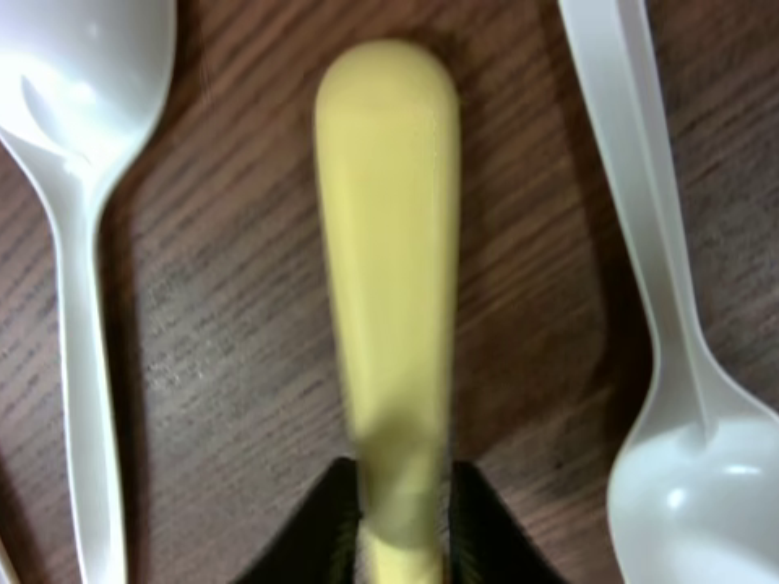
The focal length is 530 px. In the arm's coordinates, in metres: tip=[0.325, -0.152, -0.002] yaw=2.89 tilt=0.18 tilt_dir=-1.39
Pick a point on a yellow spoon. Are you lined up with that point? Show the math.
Yellow spoon: at (387, 98)
Where the gripper would land: (401, 483)
Error right in the picture ~ -0.003 m
Error up in the picture ~ 0.065 m
Picture right, in the arm's axes = (cos(yaw), sin(yaw)) = (cos(2.89), sin(2.89)) = (-0.969, 0.249)
Picture up, in the arm's axes = (-sin(yaw), cos(yaw)) = (-0.249, -0.969)
Move = error right * picture right + error up * picture up = -0.003 * (-0.969, 0.249) + 0.065 * (-0.249, -0.969) = (-0.013, -0.064) m
Target = tip + move = (0.325, -0.152) + (-0.013, -0.064) = (0.312, -0.216) m
Length of the move = sqrt((-0.013)**2 + (-0.064)**2) = 0.065 m
Lined up (within 0.02 m)? 0.065 >= 0.02, so no
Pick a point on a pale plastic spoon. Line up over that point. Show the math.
Pale plastic spoon: at (723, 511)
Where the gripper would land: (401, 483)
Error right in the picture ~ 0.058 m
Error up in the picture ~ -0.005 m
Picture right, in the arm's axes = (cos(yaw), sin(yaw)) = (cos(2.89), sin(2.89)) = (-0.969, 0.249)
Picture up, in the arm's axes = (-sin(yaw), cos(yaw)) = (-0.249, -0.969)
Move = error right * picture right + error up * picture up = 0.058 * (-0.969, 0.249) + (-0.005) * (-0.249, -0.969) = (-0.055, 0.019) m
Target = tip + move = (0.325, -0.152) + (-0.055, 0.019) = (0.270, -0.133) m
Length of the move = sqrt((-0.055)**2 + 0.019**2) = 0.058 m
Lined up to begin with (within 0.02 m)? 0.058 >= 0.02, so no
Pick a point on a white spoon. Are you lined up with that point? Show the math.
White spoon: at (67, 62)
Where the gripper would land: (401, 483)
Error right in the picture ~ -0.056 m
Error up in the picture ~ 0.071 m
Picture right, in the arm's axes = (cos(yaw), sin(yaw)) = (cos(2.89), sin(2.89)) = (-0.969, 0.249)
Picture up, in the arm's axes = (-sin(yaw), cos(yaw)) = (-0.249, -0.969)
Move = error right * picture right + error up * picture up = -0.056 * (-0.969, 0.249) + 0.071 * (-0.249, -0.969) = (0.037, -0.083) m
Target = tip + move = (0.325, -0.152) + (0.037, -0.083) = (0.362, -0.235) m
Length of the move = sqrt(0.037**2 + (-0.083)**2) = 0.091 m
Lined up (within 0.02 m)? 0.091 >= 0.02, so no
